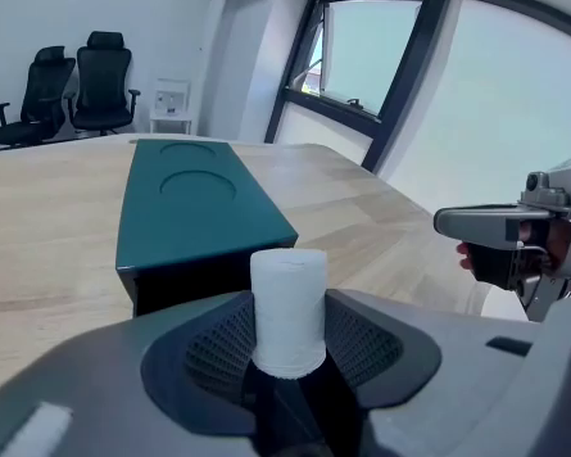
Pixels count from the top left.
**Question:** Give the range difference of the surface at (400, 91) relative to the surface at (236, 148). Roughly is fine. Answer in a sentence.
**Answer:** Subtracting the depth of the surface at (236, 148) from that of the surface at (400, 91) gives 178 millimetres.

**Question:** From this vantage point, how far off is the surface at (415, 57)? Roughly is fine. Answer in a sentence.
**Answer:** From where the picture was taken, the surface at (415, 57) is about 563 millimetres away.

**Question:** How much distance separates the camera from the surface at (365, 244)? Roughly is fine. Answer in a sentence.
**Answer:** The distance between the camera and the surface at (365, 244) comes out to 326 millimetres.

